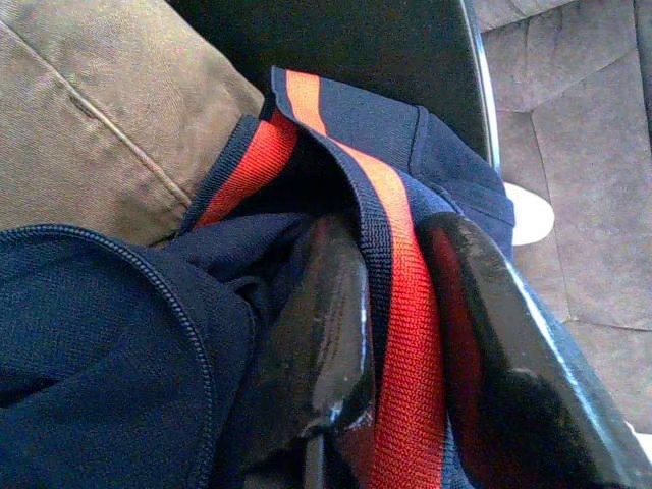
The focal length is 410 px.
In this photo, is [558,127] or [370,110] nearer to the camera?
[370,110]

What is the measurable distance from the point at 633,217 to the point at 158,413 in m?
0.846

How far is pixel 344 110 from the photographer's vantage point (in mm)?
165

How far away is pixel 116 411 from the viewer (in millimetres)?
80

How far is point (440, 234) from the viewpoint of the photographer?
3.25 inches

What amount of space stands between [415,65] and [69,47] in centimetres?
15.0

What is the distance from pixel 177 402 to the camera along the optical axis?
80mm

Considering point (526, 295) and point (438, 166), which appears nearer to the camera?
point (526, 295)

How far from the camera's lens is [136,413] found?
8.0 centimetres

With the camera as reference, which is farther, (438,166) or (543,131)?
(543,131)

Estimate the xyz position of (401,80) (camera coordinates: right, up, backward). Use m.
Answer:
(0.038, 0.078, -0.208)

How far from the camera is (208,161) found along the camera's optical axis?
0.131 metres

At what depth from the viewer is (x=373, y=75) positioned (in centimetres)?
20.8

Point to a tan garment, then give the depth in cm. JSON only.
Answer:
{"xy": [93, 133], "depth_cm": 11.2}

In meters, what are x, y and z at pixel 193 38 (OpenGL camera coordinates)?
(-0.047, 0.069, -0.143)

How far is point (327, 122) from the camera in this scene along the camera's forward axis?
151 mm

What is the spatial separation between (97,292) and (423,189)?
8.4 centimetres

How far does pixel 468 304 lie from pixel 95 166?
102mm
